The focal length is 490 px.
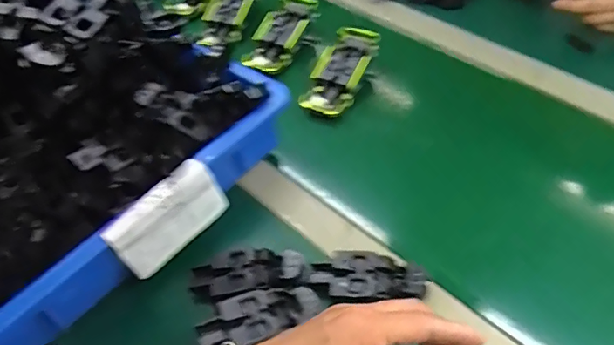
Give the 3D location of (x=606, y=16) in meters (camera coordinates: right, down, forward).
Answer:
(0.375, -0.195, 0.602)

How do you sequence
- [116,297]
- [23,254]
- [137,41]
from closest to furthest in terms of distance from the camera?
[23,254], [116,297], [137,41]

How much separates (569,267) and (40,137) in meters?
0.688

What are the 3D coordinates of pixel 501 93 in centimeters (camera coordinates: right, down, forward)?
(27.0, -10.9, 67.0)

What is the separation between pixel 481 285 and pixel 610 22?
0.394 meters

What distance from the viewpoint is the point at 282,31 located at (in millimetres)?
683

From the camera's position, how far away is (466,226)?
710 millimetres

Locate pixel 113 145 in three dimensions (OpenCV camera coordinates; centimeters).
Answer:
(-18.5, -2.6, 47.5)

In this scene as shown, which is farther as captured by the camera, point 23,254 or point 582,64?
point 582,64

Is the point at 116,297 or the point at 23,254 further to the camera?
the point at 116,297

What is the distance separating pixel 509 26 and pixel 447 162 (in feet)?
0.806

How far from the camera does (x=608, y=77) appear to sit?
723 millimetres

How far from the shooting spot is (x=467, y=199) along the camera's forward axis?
2.324 ft

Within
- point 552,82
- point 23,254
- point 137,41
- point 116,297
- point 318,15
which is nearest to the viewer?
point 23,254

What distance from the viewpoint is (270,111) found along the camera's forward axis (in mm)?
479

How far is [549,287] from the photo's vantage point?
2.305 ft

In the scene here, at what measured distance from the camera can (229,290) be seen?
0.420m

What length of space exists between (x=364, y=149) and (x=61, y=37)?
1.154ft

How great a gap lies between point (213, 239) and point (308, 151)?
16.2 centimetres

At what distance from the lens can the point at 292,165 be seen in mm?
577

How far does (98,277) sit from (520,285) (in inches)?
22.58

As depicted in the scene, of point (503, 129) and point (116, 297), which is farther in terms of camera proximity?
point (503, 129)

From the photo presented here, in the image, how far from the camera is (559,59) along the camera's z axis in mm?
741
